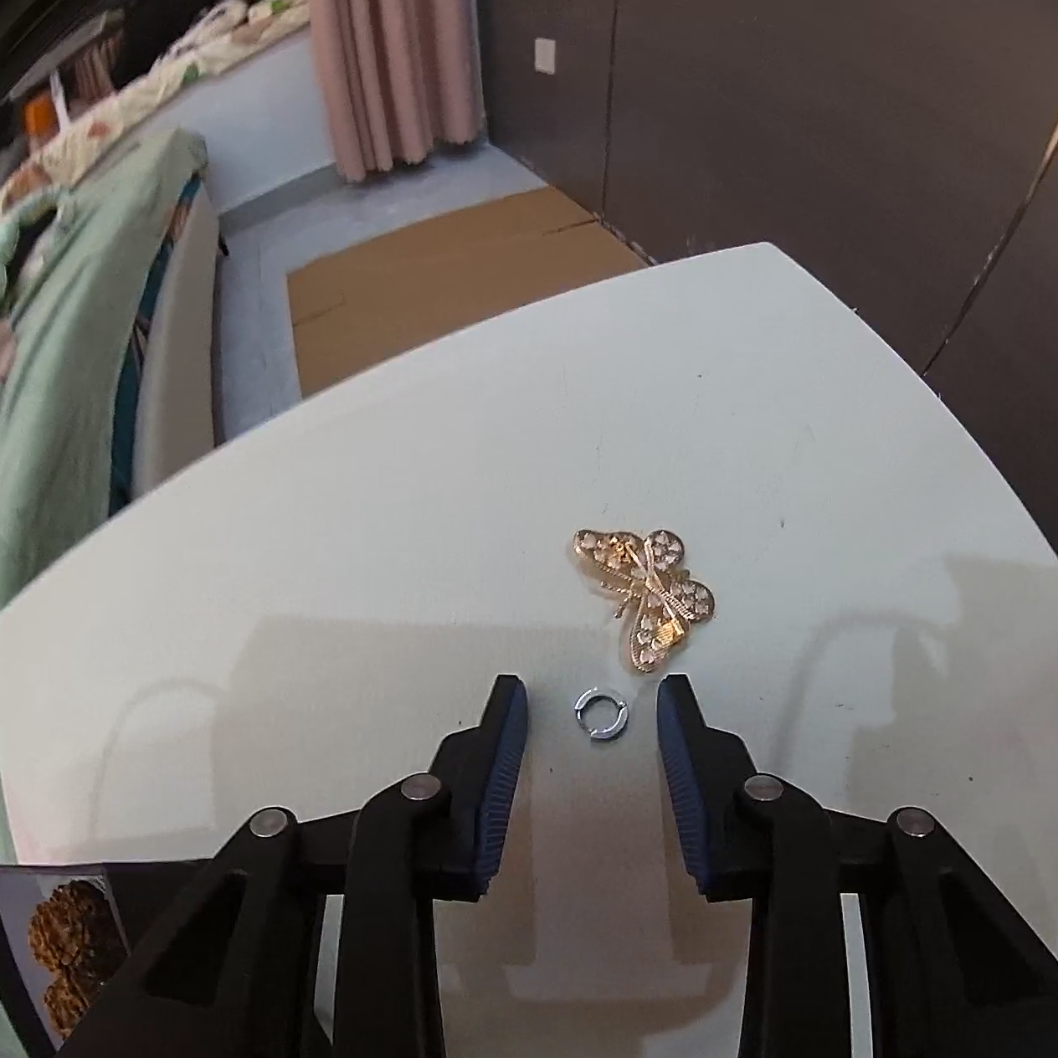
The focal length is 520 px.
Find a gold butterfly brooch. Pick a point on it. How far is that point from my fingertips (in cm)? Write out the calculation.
Where the fingertips would meet: at (587, 690), depth ≈ 13.1 cm
Gold butterfly brooch: at (642, 572), depth ≈ 13.8 cm
Ahead = object depth - fingertip depth = 13.8 - 13.1 = 0.7 cm
Right of the fingertips ≈ 1.5 cm
Down from the fingertips ≈ -3.0 cm
Total distance = √(ahead² + right² + down²) = √(0.7² + 1.5² + (-3.0)²) = 3.4 cm
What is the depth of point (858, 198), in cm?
43.1
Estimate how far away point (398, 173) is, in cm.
111.5
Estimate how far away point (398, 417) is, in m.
0.163
